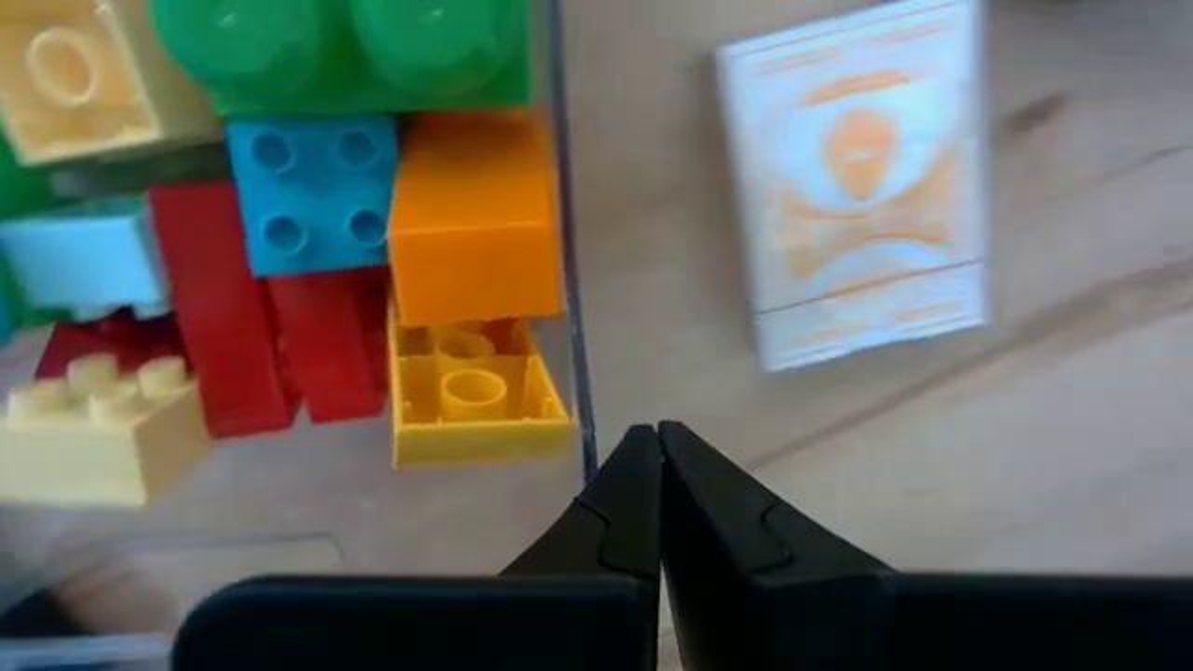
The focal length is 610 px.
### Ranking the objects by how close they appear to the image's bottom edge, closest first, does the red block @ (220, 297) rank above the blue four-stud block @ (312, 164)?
yes

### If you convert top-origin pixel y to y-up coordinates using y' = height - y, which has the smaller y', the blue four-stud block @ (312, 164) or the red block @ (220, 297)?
the red block

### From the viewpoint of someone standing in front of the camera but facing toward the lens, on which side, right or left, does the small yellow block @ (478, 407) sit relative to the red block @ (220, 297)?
left

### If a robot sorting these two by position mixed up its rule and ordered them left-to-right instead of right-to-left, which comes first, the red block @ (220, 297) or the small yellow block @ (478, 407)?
the red block

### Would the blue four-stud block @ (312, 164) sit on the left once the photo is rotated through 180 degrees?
no

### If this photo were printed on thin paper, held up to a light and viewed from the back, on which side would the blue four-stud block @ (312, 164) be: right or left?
right

